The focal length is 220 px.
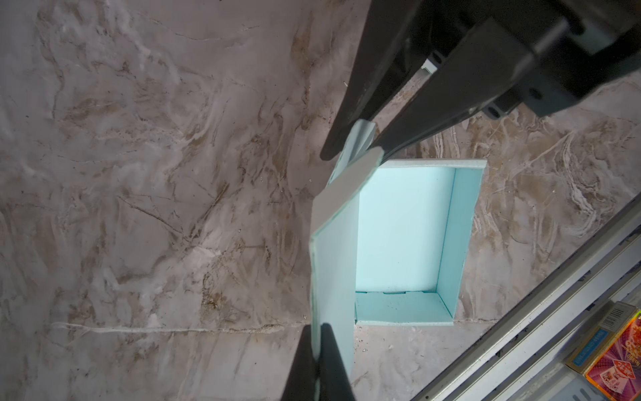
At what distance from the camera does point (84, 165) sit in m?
0.278

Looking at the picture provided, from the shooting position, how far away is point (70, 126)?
0.278 meters

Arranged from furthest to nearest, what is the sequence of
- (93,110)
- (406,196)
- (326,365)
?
1. (93,110)
2. (406,196)
3. (326,365)

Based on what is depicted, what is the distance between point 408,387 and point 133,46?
19.99 inches

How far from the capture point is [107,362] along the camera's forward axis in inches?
11.24

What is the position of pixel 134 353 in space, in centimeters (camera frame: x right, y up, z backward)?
(-23.0, -16.8, -28.4)

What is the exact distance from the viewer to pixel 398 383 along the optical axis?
0.272 m

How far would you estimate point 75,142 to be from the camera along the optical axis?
0.912 feet

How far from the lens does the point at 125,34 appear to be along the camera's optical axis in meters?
0.271

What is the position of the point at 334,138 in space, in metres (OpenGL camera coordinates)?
(0.009, 0.034, -0.115)

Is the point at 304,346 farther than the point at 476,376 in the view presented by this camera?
No

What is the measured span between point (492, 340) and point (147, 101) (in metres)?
0.491

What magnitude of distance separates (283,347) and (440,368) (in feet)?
0.623

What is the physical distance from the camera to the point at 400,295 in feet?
0.869

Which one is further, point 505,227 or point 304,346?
point 505,227

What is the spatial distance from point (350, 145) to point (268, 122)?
184mm

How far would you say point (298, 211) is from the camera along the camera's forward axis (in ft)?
0.885

